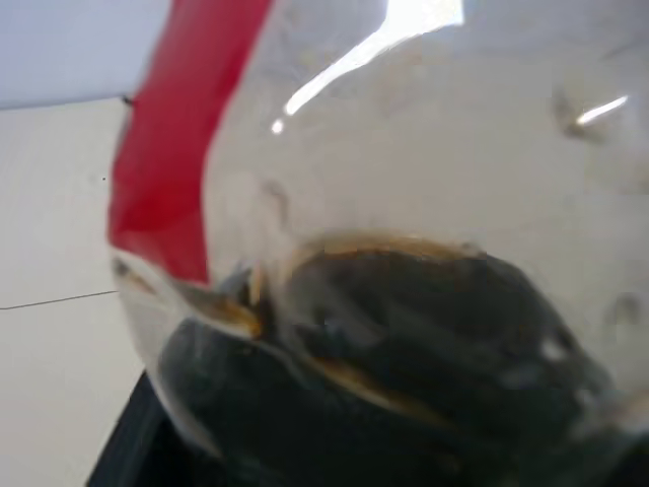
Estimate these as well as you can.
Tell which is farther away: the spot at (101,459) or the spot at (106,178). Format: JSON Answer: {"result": "spot at (106,178)"}
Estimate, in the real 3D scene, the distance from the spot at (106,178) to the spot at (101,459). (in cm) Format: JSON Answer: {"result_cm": 31.3}
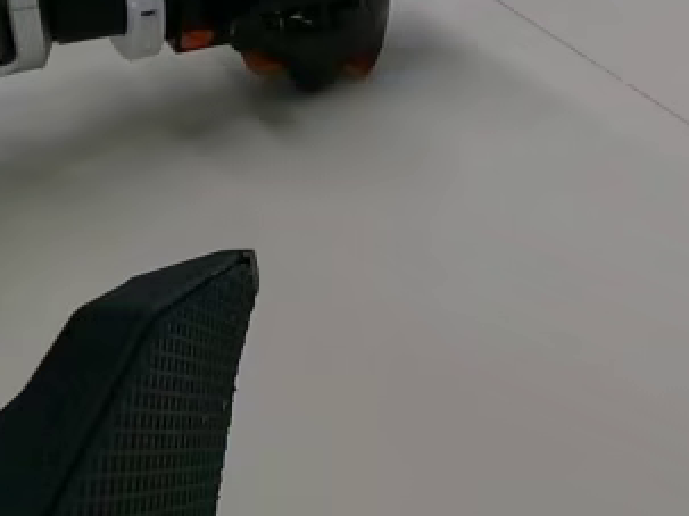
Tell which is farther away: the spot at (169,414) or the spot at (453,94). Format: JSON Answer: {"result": "spot at (453,94)"}
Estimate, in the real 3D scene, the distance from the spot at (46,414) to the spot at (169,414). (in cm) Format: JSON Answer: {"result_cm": 1.2}
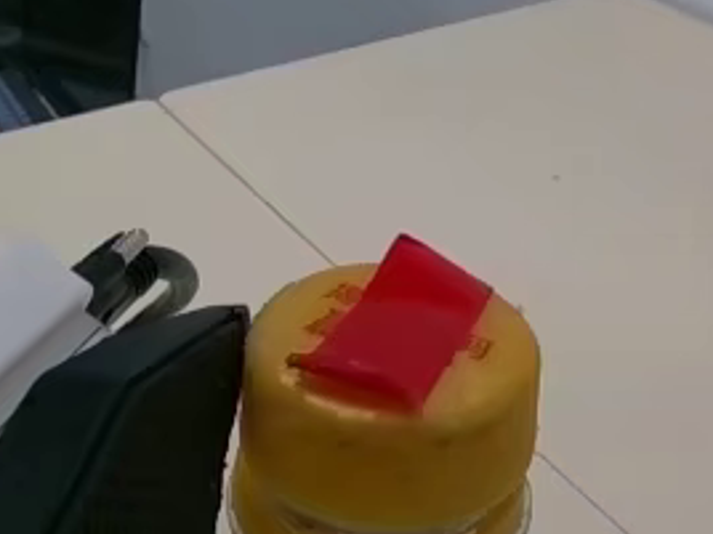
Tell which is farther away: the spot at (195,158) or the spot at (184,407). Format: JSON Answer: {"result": "spot at (195,158)"}
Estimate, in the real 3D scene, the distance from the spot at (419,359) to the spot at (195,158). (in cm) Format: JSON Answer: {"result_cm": 51.9}
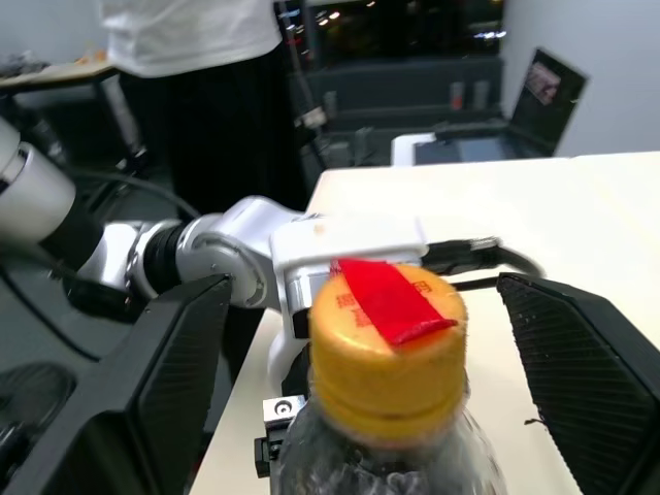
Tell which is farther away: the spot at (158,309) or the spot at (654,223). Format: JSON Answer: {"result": "spot at (654,223)"}
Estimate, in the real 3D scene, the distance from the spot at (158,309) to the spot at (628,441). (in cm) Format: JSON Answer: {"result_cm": 8.1}
